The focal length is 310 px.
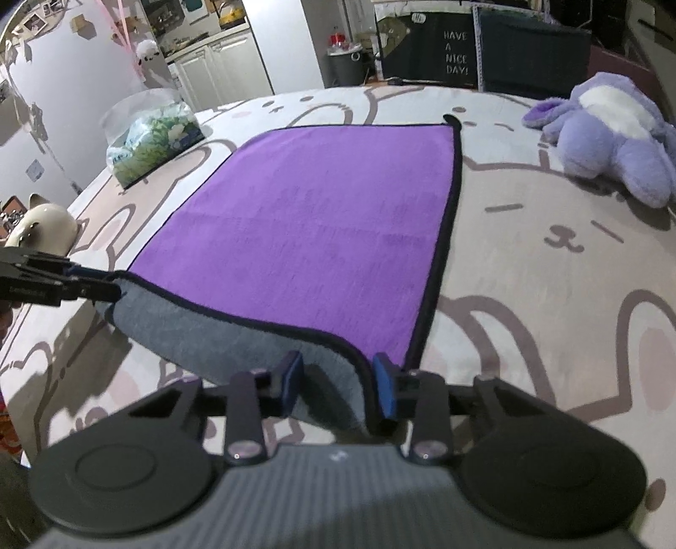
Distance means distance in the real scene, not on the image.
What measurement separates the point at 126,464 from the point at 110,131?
0.57 metres

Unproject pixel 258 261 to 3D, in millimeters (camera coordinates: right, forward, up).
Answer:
(-63, 244, 20)

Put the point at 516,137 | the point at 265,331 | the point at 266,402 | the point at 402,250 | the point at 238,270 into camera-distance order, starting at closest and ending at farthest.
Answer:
the point at 266,402, the point at 265,331, the point at 402,250, the point at 238,270, the point at 516,137

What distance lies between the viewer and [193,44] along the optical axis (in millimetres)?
1765

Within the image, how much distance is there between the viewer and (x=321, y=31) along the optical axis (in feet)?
5.23

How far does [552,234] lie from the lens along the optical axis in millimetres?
204

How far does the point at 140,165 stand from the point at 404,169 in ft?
1.43

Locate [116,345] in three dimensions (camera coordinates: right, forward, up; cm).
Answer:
(-20.0, 23.0, -5.3)

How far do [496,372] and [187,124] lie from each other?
555 mm

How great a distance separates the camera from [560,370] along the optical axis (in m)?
0.15

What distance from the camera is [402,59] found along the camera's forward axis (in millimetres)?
1561

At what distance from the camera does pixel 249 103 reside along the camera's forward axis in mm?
540

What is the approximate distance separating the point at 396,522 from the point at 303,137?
396 millimetres

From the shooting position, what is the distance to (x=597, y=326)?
15.3 centimetres

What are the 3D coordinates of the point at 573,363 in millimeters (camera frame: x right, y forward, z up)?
(141, 146, -46)

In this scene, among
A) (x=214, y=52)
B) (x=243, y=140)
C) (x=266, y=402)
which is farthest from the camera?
(x=214, y=52)

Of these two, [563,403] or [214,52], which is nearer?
[563,403]

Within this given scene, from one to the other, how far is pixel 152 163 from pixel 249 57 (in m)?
2.02

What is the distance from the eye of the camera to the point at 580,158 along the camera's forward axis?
0.20 m

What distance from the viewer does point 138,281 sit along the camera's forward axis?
9.68 inches

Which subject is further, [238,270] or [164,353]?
[238,270]

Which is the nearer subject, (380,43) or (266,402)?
(266,402)

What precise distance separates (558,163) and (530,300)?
0.19 m
